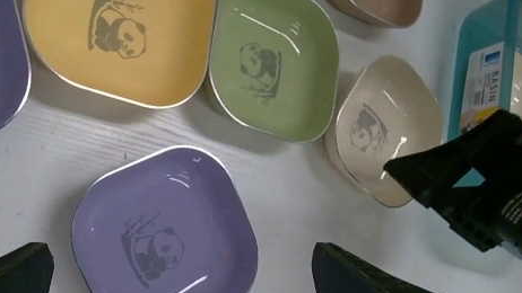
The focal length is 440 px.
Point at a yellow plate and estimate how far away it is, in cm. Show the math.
Location: (120, 2)
Opposite edges: (24, 0), (211, 25)
Size in the image = sqrt((211 - 24)^2 + (25 - 0)^2) = 189 px
True size ≈ 14.4 cm
Depth = focal length * true size / size in the image = 440 * 14.4 / 189 = 33.5 cm
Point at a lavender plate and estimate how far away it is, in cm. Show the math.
Location: (163, 237)
Opposite edges: (88, 285), (245, 213)
Size in the image = sqrt((245 - 88)^2 + (285 - 213)^2) = 173 px
True size ≈ 14.0 cm
Depth = focal length * true size / size in the image = 440 * 14.0 / 173 = 35.6 cm
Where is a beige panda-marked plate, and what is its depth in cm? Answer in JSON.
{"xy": [389, 118], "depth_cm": 51.7}
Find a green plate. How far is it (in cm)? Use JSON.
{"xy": [276, 55], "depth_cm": 43.5}
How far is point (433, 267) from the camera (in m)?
0.55
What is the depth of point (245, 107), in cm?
41.5
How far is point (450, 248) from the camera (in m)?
0.57
